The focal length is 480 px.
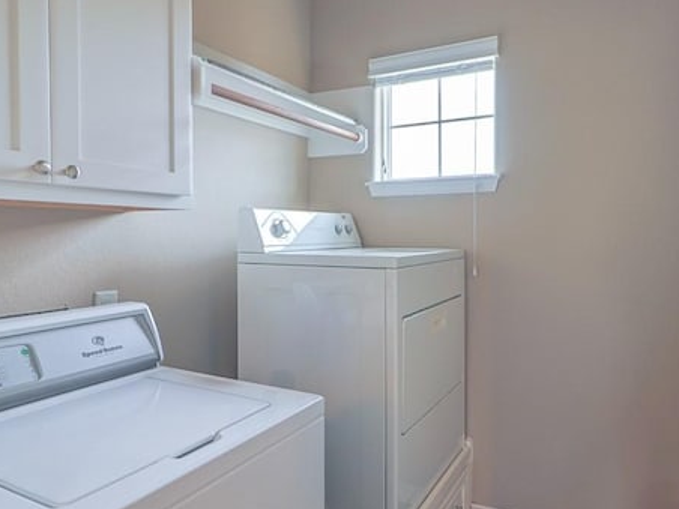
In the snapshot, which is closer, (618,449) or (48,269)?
(48,269)

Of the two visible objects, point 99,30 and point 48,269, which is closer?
point 99,30

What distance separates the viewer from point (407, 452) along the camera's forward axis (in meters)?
1.58

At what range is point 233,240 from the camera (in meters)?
2.07

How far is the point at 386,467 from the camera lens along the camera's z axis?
1519mm

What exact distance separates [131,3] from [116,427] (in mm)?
1041

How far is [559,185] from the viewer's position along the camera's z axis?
6.40ft

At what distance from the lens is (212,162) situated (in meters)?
1.95

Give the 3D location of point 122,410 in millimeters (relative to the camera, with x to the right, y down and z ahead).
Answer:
(-499, 363, 1154)

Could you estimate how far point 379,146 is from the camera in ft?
7.88

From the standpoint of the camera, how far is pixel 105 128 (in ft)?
4.05

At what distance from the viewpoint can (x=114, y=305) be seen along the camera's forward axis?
4.78 feet

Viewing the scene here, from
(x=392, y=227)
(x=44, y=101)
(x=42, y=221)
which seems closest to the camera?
(x=44, y=101)

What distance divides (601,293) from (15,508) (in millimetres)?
1928

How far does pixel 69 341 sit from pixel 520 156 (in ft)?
5.81

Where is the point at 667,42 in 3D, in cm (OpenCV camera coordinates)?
(125, -80, 173)

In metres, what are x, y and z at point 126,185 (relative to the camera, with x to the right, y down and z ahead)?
(-0.54, -0.18, 1.28)

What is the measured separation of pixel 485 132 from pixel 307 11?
114 centimetres

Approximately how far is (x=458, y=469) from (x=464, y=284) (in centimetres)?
79

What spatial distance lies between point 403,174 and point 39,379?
67.9 inches

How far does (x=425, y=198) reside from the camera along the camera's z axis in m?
2.24

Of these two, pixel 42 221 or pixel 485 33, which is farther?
pixel 485 33

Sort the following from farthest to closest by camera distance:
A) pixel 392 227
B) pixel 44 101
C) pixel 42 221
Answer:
pixel 392 227, pixel 42 221, pixel 44 101
